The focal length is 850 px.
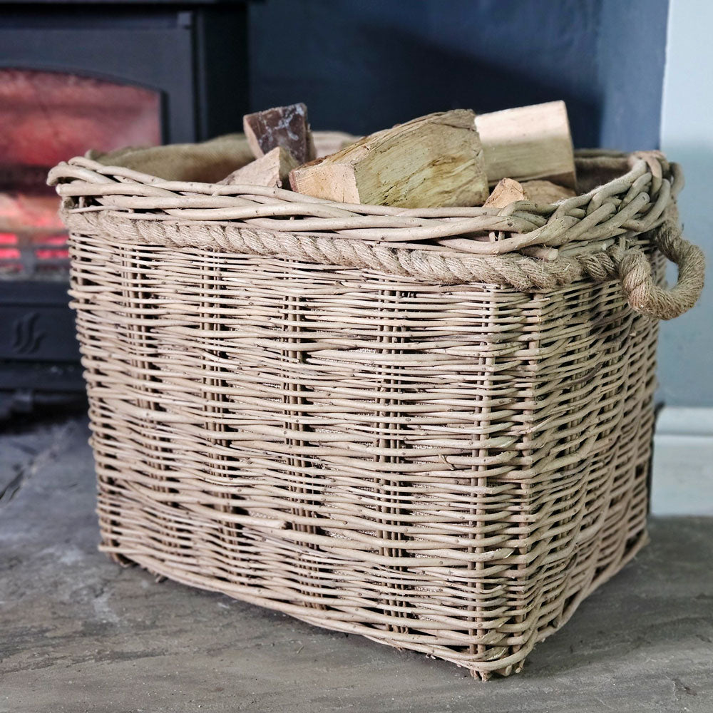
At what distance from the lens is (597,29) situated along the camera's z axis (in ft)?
5.27

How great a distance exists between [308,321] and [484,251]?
0.20 m

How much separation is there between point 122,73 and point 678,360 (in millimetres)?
998

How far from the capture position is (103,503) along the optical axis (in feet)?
3.65

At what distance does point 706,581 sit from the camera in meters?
1.09

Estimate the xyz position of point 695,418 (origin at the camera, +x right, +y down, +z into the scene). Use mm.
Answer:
(495, 90, 1248)

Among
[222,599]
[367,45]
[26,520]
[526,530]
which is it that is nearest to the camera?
[526,530]

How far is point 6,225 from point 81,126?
235 millimetres

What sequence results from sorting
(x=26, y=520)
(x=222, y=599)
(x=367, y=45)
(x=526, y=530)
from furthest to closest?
(x=367, y=45), (x=26, y=520), (x=222, y=599), (x=526, y=530)

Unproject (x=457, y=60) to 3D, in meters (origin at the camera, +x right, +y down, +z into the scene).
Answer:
(0.20, -0.58, 1.67)

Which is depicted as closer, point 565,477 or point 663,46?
point 565,477

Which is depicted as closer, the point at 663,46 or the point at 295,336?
the point at 295,336

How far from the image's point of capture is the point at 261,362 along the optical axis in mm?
899

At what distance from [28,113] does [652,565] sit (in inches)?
49.4

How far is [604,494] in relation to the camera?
0.99m

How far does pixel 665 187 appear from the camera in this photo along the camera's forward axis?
3.14 feet

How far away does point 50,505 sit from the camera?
1310 mm

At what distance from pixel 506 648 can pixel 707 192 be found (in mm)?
707

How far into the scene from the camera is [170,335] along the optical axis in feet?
3.15

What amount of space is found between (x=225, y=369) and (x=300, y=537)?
0.66 ft

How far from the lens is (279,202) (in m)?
0.84

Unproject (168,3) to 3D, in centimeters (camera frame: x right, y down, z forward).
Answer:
(-30, -56, 136)

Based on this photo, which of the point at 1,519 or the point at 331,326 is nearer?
the point at 331,326
